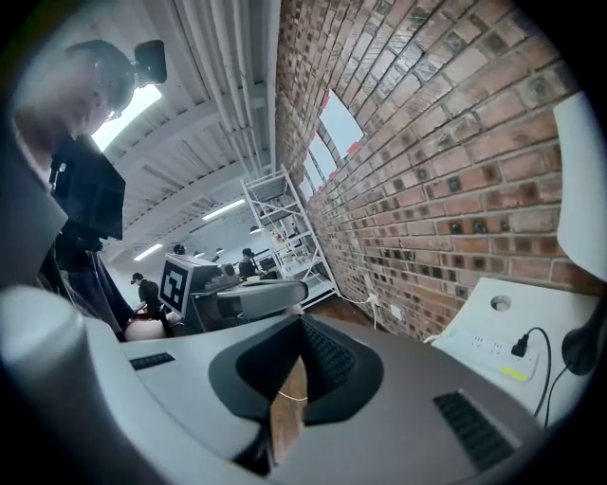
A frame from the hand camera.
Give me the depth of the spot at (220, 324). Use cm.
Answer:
around 14.0 cm
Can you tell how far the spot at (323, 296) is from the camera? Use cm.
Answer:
around 187.3 cm
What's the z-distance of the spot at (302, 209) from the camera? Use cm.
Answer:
around 178.2 cm
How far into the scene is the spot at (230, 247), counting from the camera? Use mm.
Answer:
around 3966 mm
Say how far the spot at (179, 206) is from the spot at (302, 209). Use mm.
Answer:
around 2767 mm
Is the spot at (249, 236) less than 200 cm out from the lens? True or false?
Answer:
false
